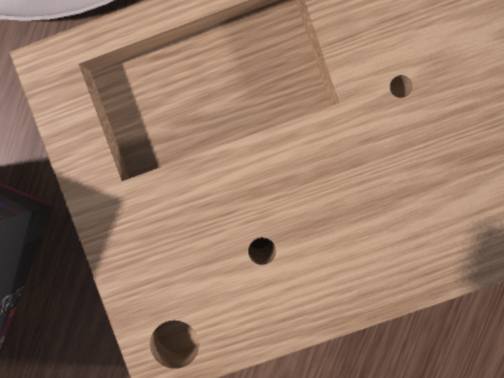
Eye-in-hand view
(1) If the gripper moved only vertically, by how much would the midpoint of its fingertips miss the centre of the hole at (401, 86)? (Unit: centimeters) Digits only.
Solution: 9
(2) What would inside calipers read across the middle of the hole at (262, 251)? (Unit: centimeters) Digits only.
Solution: 1
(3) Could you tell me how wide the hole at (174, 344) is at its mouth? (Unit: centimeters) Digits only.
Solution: 2
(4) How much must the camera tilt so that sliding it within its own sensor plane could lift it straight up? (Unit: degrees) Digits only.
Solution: 87
